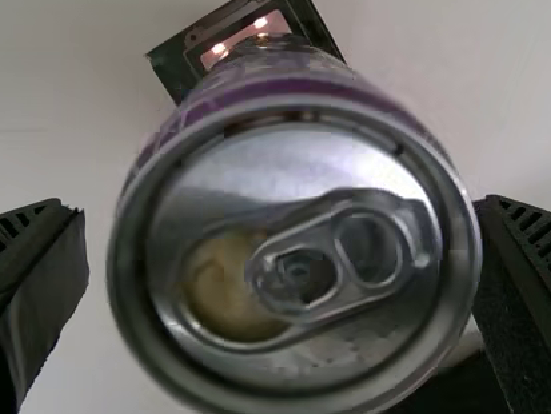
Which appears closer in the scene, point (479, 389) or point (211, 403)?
point (211, 403)

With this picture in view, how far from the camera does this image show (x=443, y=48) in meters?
0.213

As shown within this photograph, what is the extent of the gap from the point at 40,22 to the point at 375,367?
191mm

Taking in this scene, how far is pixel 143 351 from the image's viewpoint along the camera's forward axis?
92 millimetres

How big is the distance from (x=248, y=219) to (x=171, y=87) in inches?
5.76

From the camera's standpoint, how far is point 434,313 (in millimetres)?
91

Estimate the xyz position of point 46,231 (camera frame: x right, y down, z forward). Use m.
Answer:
(-0.045, 0.005, 0.107)

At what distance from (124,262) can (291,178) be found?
31mm

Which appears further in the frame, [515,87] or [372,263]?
[515,87]

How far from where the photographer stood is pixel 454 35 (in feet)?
0.692

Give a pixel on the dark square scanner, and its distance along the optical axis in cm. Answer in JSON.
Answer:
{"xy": [244, 30], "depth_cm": 21.0}

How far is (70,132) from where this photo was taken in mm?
224

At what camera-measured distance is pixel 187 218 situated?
0.287ft

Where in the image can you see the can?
[298, 350]

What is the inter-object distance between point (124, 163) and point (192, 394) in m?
0.152

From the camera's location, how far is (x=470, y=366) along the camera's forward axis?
9.92 inches

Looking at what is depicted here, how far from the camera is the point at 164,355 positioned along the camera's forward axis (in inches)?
3.66

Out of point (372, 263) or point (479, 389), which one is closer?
point (372, 263)

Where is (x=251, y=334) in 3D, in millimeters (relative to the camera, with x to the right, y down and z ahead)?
(-4, 22, 91)
